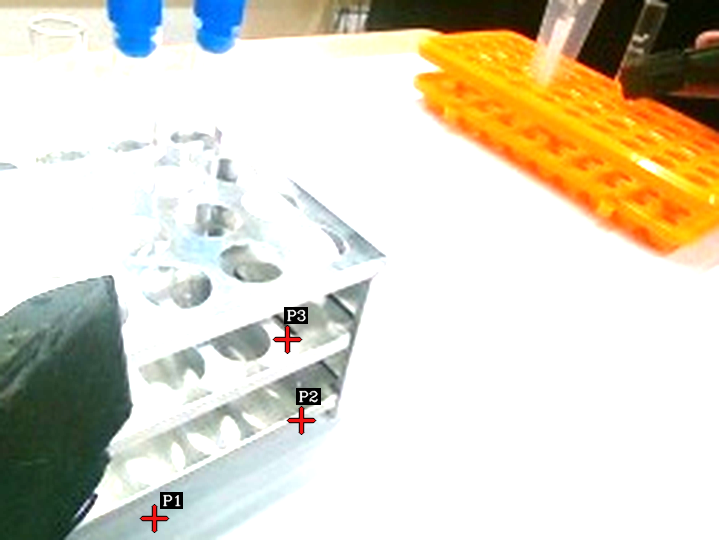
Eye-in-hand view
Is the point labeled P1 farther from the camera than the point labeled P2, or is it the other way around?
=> point labeled P2
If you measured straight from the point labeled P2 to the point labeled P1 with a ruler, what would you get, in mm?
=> 58
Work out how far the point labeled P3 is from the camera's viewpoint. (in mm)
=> 201
